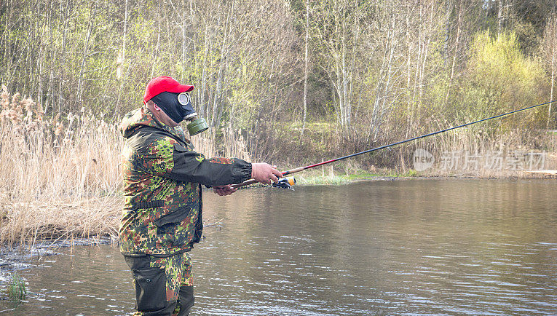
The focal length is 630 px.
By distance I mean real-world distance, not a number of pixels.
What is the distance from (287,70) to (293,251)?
17905 millimetres

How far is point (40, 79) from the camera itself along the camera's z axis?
14263 millimetres

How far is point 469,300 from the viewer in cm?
594

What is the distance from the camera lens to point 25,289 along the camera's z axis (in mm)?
5839

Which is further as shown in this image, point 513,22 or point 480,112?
point 513,22

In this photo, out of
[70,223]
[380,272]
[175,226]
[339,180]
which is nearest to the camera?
[175,226]

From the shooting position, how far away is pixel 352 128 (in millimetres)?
22608

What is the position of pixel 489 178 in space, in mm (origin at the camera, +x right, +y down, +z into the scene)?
(6889, 677, 20588)

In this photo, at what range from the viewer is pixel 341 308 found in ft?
18.5

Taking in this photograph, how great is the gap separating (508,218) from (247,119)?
1085 cm

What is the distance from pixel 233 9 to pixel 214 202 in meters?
8.18

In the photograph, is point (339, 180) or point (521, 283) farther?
point (339, 180)

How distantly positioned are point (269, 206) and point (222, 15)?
8.62 metres

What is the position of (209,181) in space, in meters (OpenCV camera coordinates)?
(-0.39, 0.13, 3.53)

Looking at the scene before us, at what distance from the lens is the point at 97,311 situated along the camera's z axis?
541cm

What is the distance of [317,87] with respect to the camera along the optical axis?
107 feet

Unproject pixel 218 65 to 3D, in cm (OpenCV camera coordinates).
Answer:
(-188, -287, 1976)

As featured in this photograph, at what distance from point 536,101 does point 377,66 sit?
816 centimetres

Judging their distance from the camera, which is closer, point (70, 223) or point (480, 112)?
point (70, 223)

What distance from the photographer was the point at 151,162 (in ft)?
11.6

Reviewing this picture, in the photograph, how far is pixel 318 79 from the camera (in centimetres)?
2835

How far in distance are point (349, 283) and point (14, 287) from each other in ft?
10.7

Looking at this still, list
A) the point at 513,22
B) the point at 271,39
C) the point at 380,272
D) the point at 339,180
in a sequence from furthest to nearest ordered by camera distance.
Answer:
the point at 513,22 → the point at 271,39 → the point at 339,180 → the point at 380,272
